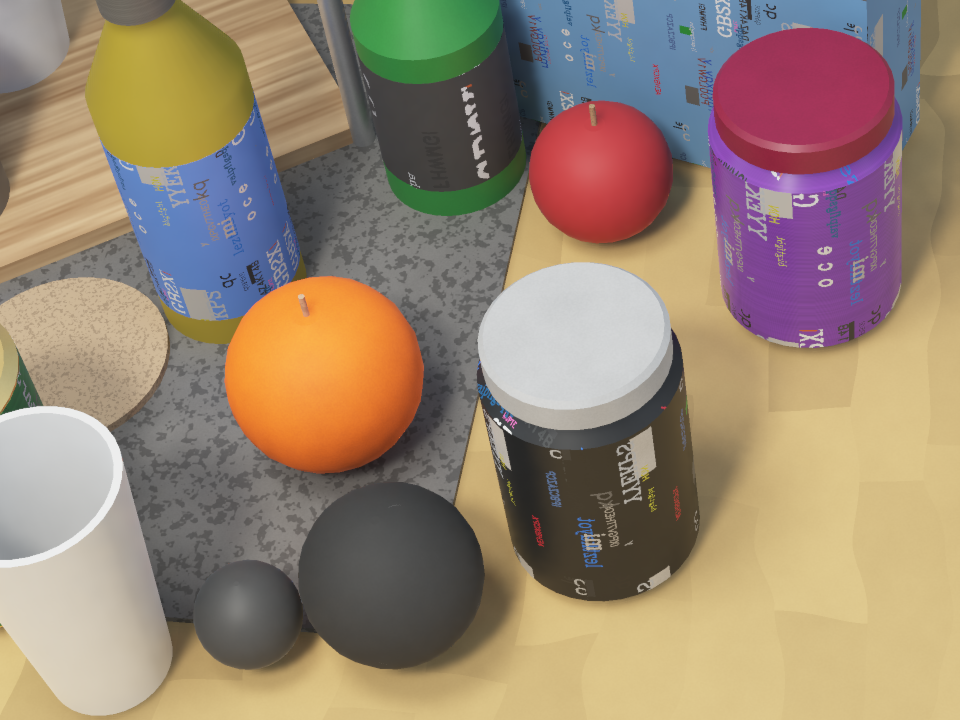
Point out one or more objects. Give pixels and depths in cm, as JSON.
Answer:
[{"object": "coaster", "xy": [90, 345], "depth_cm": 93.0}, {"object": "ball", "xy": [391, 575], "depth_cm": 76.4}]

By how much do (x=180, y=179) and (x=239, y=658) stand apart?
0.612ft

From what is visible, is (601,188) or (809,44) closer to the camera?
(809,44)

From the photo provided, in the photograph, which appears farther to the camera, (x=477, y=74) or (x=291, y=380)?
(x=477, y=74)

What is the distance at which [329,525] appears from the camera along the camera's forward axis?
0.779m

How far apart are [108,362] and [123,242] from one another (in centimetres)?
7.2

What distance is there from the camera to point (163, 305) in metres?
0.930

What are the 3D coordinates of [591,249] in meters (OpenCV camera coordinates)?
(0.047, -0.046, 0.935)

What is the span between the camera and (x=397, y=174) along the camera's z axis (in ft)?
3.116

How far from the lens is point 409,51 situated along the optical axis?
34.91 inches

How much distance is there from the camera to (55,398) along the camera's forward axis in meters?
0.914

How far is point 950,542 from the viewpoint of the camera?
0.816 metres

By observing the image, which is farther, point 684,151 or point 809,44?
point 684,151

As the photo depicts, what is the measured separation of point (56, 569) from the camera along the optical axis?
0.733m

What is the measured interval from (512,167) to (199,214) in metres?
0.152

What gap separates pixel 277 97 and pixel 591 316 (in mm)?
300

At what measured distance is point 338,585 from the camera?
768mm

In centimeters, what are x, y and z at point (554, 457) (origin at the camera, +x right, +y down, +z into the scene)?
(2.5, 3.3, 75.1)
